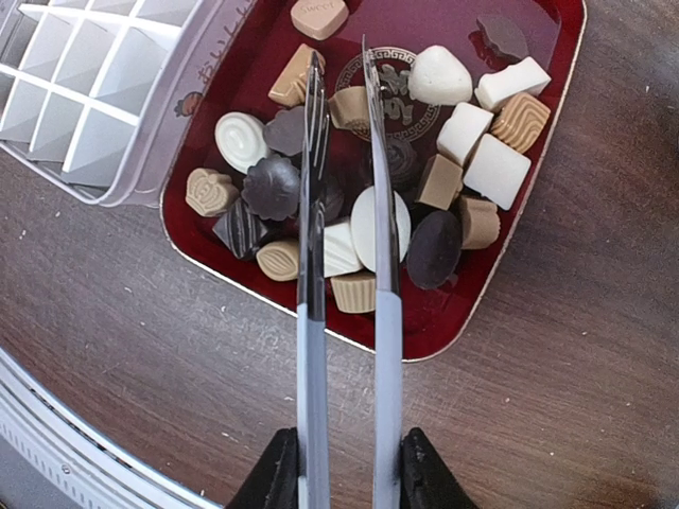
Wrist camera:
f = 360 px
For the chocolate near [435, 251], the width is 24 millimetres.
A ruler laid along the chocolate near [435, 251] would read about 36 millimetres.
distance from the red tray near [437, 315] to the white divided box near [83, 63] is roughly 249 millimetres
From where the picture was taken, the white divided box near [83, 63] is about 152 millimetres away.
In this image, the depth of the red tray near [437, 315] is roughly 180 millimetres.
